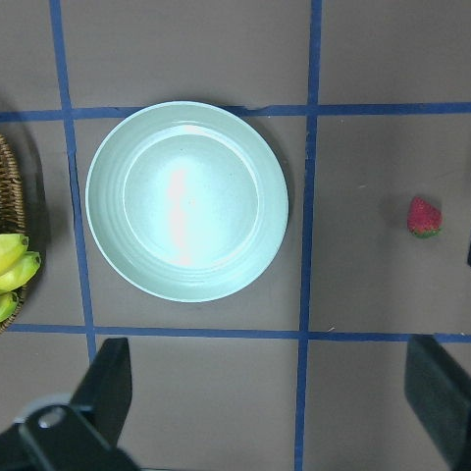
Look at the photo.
Operator: Held up at the same distance, which would hide a smaller area of the wall behind it, the red strawberry seen at <424, 216> or the plate seen at <185, 193>?
Robot: The red strawberry
Operator: Which would take more copies to span the length of a table: the plate seen at <185, 193> or the red strawberry seen at <424, 216>?
Robot: The red strawberry
